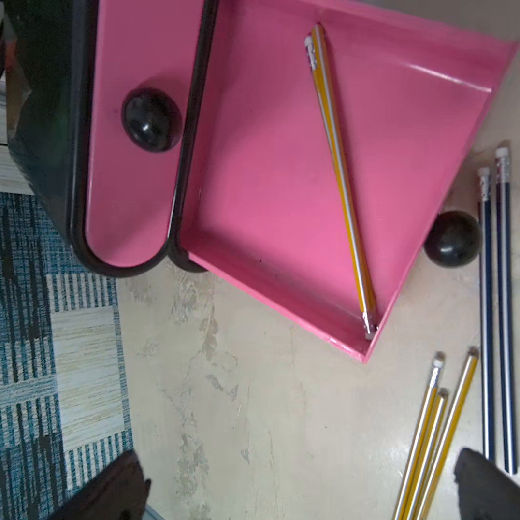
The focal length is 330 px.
How wide does the hand have to open to take the black knob located at [151, 119] in centimetres?

3.1 cm.

